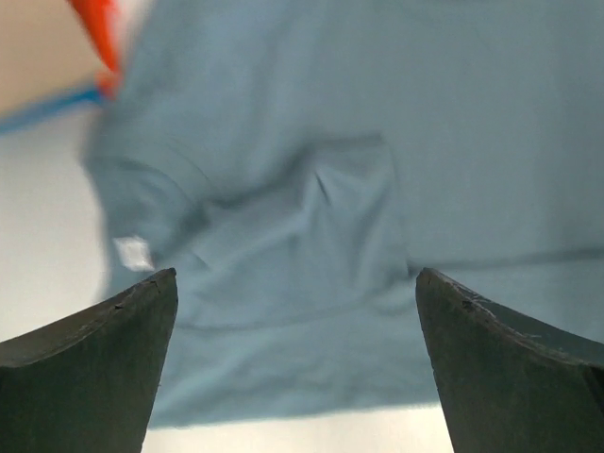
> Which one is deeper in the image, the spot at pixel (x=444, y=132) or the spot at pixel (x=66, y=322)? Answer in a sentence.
When the spot at pixel (x=66, y=322) and the spot at pixel (x=444, y=132) are compared by camera distance, the farther is the spot at pixel (x=444, y=132).
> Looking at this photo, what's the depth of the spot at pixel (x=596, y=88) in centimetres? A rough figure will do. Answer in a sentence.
Measured from the camera, the spot at pixel (x=596, y=88) is 35 centimeters away.
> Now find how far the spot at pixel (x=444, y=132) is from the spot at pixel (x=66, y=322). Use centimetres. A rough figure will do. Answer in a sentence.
The distance from the spot at pixel (x=66, y=322) to the spot at pixel (x=444, y=132) is 32 centimeters.
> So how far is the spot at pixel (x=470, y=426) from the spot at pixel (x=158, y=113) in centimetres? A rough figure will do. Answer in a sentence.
A string stretched from the spot at pixel (x=470, y=426) to the spot at pixel (x=158, y=113) would measure 31 centimeters.
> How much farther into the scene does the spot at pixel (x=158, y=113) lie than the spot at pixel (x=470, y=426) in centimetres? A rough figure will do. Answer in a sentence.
The depth of the spot at pixel (x=158, y=113) exceeds that of the spot at pixel (x=470, y=426) by 22 centimeters.
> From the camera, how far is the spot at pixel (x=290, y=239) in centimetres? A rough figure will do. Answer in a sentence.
The z-distance from the camera to the spot at pixel (x=290, y=239) is 34 centimeters.
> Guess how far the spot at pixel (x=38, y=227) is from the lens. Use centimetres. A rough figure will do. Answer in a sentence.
From the lens, the spot at pixel (x=38, y=227) is about 33 centimeters away.
